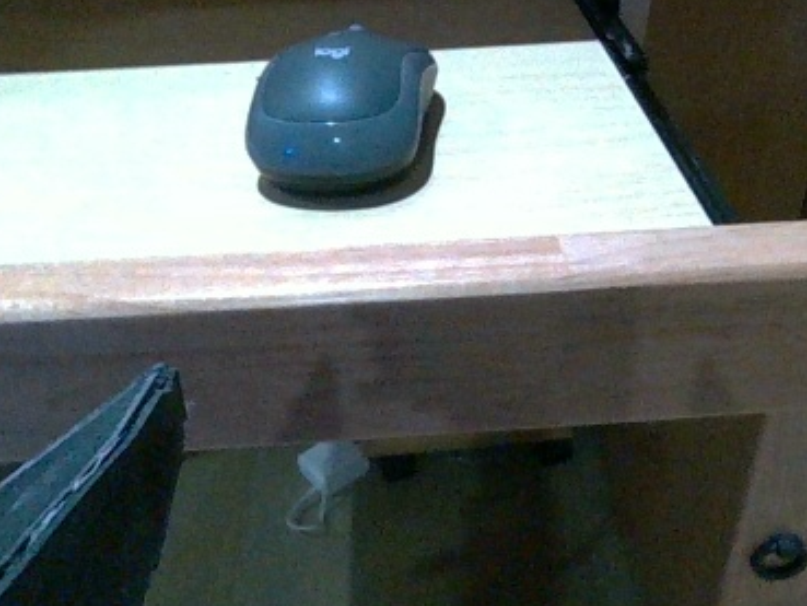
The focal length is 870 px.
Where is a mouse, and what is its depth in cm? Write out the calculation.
Pixel: (340, 106)
Edge pixels: (256, 89), (422, 132)
Span in pixels = √((422 - 256)² + (132 - 89)²) = 171 px
True span ≈ 5.4 cm
Distance = focal length · true span / span in pixels = 870 · 5.4 / 171 = 27.5 cm
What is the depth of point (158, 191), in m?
0.282
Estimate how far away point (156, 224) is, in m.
0.265
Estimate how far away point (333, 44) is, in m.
0.282
